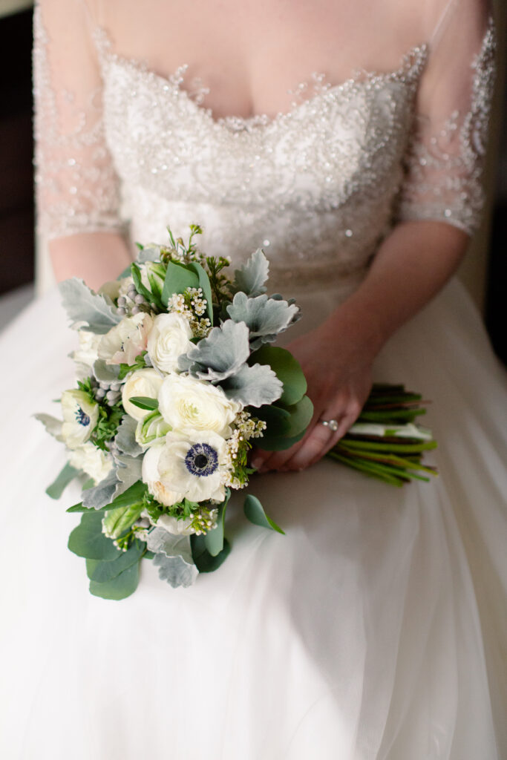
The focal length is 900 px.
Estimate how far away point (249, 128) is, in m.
0.909
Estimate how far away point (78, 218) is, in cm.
101.5
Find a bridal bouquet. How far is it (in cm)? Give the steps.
Location: (171, 410)
Edges: (125, 596), (198, 228)
Apparent span = sqrt((198 - 125)^2 + (596 - 228)^2) = 375 px
Physical span ≈ 28.4 cm
Distance = focal length * physical span / apparent span = 900 * 28.4 / 375 = 68.2 cm
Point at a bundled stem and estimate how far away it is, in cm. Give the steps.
Location: (387, 438)
Edges: (379, 479), (398, 385)
Apparent span = sqrt((398 - 379)^2 + (479 - 385)^2) = 96 px
Physical span ≈ 8.9 cm
Distance = focal length * physical span / apparent span = 900 * 8.9 / 96 = 83.4 cm
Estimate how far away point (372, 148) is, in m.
0.921
